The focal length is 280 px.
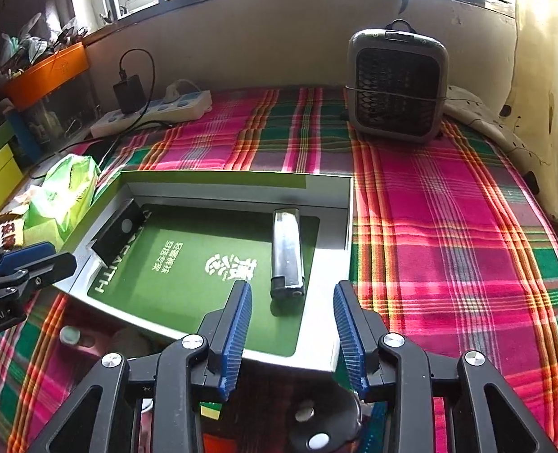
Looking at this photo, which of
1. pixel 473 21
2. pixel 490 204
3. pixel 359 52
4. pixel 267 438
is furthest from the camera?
pixel 473 21

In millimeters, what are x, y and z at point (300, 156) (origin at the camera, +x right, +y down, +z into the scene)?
(24, -77, 301)

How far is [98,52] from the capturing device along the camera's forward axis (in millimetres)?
461

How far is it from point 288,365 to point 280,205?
0.148 meters

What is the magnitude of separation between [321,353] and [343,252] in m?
0.079

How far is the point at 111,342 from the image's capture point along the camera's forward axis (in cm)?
15.5

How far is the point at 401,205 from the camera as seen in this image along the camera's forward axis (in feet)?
0.757

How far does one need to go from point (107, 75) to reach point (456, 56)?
750 millimetres

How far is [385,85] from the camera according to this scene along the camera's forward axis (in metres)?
0.262

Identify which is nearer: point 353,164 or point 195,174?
point 195,174

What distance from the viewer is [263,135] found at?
342 millimetres

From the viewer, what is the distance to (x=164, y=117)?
0.411 meters

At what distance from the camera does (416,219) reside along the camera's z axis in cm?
21.9

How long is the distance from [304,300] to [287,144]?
20.5cm

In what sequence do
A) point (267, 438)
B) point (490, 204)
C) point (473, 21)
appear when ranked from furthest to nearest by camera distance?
point (473, 21) → point (490, 204) → point (267, 438)

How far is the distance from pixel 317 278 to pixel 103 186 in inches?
11.71

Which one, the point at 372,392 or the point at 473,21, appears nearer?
the point at 372,392

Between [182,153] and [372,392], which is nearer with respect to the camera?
[372,392]

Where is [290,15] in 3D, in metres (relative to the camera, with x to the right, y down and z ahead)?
(0.015, -0.361, 0.374)

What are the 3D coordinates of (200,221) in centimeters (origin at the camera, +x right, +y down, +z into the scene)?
(-7.1, -0.4, 24.4)

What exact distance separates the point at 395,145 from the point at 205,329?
301 mm

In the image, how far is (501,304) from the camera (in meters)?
0.151

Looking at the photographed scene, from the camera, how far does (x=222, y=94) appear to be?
0.485 metres
